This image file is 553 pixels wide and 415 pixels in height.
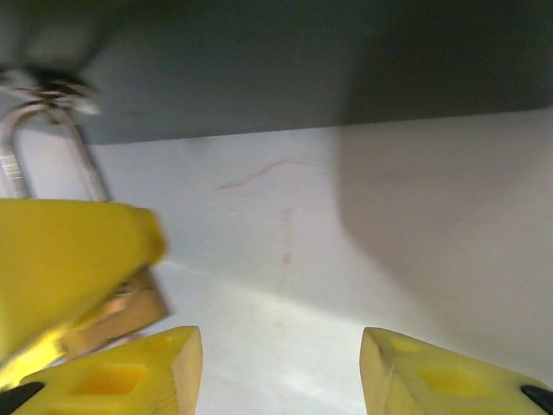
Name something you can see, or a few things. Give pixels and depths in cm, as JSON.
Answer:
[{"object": "padlock", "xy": [120, 317], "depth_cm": 9.3}]

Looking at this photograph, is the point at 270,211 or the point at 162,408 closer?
the point at 162,408

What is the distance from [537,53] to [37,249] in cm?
10.2

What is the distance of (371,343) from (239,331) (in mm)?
67

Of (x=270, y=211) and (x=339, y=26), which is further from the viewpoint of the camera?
(x=270, y=211)

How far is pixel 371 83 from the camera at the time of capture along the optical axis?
0.272ft

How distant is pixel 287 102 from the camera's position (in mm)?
101

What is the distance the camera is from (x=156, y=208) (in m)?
0.178

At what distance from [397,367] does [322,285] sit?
0.164ft

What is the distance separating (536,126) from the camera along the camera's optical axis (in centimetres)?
8.7

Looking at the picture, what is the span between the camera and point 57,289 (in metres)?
0.077

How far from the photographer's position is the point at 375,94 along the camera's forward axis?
0.088 m

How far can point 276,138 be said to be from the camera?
13.6 cm

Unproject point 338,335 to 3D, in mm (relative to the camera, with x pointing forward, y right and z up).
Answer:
(113, 19, -40)

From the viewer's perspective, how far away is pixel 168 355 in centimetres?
7.4

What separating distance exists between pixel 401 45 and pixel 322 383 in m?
0.098

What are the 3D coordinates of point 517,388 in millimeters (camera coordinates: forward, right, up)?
(62, 42, -31)

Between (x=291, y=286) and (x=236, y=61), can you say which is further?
(x=291, y=286)
